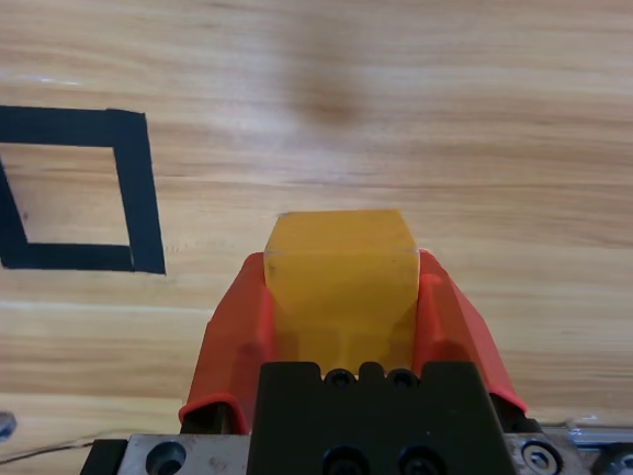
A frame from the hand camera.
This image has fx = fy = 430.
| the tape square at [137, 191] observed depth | 9.7 inches |
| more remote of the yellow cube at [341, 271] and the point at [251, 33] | the point at [251, 33] |
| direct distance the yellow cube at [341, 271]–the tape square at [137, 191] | 6.7 inches |
